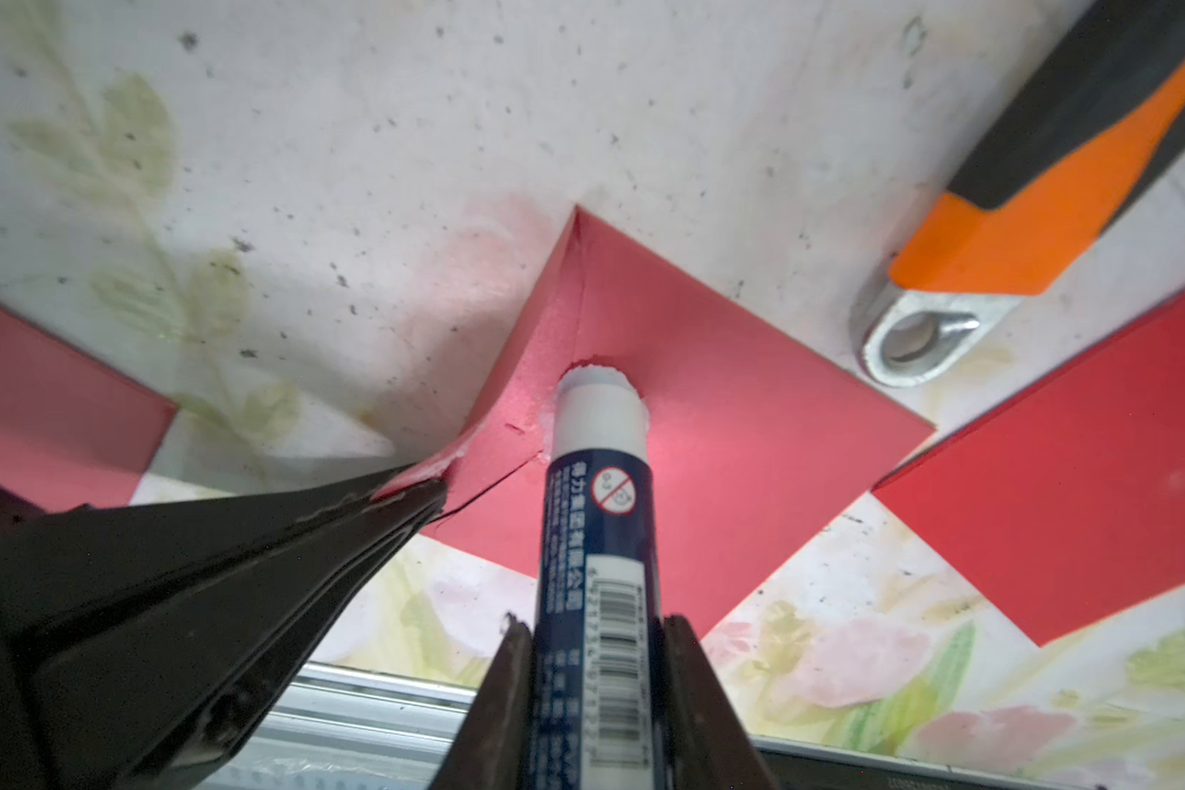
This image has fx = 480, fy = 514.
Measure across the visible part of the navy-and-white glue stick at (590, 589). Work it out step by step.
Actual span ≈ 2.3 cm
Edges: (538, 589), (658, 589)
Span in pixels = 658 - 538 = 120 px
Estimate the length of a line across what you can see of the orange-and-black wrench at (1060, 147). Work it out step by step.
Actual span ≈ 2.7 cm
Edges: (1012, 102), (1126, 210)
Span in pixels = √((1126 - 1012)² + (210 - 102)²) = 157 px
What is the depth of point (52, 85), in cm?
9.5
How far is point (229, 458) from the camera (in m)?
0.146
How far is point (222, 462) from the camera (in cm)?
14.6
